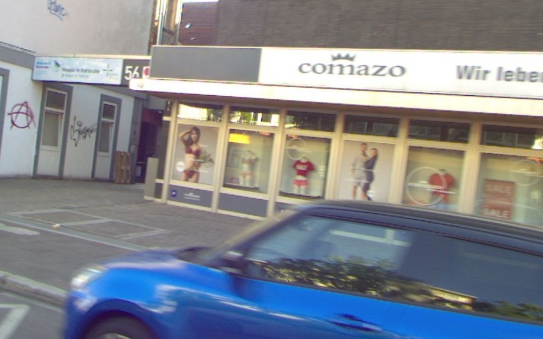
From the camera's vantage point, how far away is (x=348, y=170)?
538 inches

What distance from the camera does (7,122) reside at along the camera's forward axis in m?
16.7

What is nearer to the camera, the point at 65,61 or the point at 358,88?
the point at 358,88

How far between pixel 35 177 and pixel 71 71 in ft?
12.1

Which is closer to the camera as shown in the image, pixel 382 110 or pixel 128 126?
pixel 382 110

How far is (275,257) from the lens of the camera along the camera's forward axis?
4.00 m

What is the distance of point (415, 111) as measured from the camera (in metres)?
12.3

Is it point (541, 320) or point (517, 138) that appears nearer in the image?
point (541, 320)

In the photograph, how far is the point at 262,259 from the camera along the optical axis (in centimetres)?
343

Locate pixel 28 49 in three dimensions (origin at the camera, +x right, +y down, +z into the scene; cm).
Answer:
(-753, -360, 1720)

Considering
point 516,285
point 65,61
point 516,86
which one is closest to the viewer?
point 516,285

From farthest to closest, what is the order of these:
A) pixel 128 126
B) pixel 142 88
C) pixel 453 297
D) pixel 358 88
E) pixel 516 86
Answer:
pixel 128 126 > pixel 142 88 > pixel 358 88 > pixel 516 86 > pixel 453 297

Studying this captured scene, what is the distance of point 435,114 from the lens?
41.1 feet

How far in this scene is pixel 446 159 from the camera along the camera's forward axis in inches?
526

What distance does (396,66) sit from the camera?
12.0 meters

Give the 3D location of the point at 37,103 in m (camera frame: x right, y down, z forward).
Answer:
(-7.48, -2.03, 17.72)

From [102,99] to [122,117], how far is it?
149cm

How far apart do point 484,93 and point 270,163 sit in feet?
17.4

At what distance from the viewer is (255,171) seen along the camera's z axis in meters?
15.0

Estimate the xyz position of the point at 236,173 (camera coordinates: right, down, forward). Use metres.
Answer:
(-0.94, 0.10, 15.21)

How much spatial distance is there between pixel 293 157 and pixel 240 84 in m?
2.43

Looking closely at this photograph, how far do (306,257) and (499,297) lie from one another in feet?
5.79

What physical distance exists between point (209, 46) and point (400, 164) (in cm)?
501
